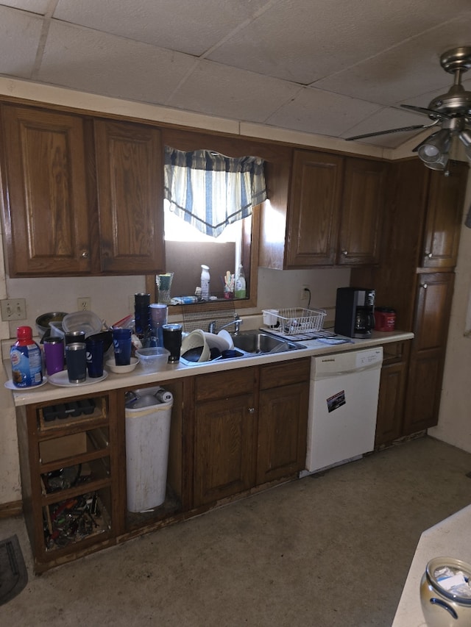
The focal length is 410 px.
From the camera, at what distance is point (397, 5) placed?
141cm

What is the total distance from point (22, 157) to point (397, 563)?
2662 mm

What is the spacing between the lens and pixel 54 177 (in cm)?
196

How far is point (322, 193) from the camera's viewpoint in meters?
2.82

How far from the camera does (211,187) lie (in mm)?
2693

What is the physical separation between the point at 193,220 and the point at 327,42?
1284 mm

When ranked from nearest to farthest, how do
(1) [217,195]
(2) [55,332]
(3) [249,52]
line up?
1. (3) [249,52]
2. (2) [55,332]
3. (1) [217,195]

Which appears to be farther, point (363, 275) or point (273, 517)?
point (363, 275)

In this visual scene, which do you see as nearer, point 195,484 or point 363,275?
point 195,484

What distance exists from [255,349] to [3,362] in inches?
61.3

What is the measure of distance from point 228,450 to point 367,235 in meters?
1.87

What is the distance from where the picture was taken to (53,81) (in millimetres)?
1891

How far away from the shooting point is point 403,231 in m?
3.05

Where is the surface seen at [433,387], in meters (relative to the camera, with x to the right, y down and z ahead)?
(1.60, 0.60, 3.32)

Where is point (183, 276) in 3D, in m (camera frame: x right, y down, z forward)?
(-0.35, -0.25, 2.79)

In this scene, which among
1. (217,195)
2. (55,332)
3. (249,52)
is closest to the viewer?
(249,52)

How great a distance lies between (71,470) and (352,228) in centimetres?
243

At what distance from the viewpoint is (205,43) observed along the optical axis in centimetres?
170

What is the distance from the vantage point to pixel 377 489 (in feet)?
8.75

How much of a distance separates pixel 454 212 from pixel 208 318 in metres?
1.99

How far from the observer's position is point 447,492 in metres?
2.66

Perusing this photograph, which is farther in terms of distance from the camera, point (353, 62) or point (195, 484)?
point (195, 484)

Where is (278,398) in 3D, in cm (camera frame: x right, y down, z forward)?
(26, 52, 248)
